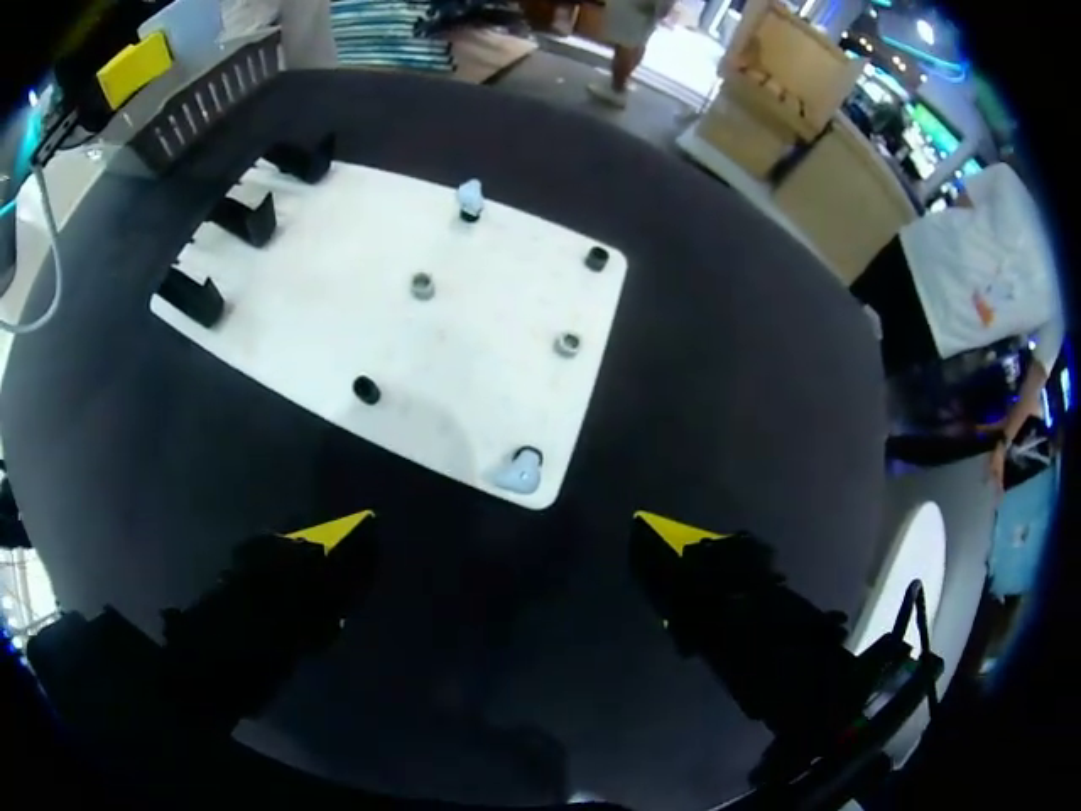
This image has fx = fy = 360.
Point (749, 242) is 0.0 cm above the work surface.
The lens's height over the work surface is 17.0 cm.
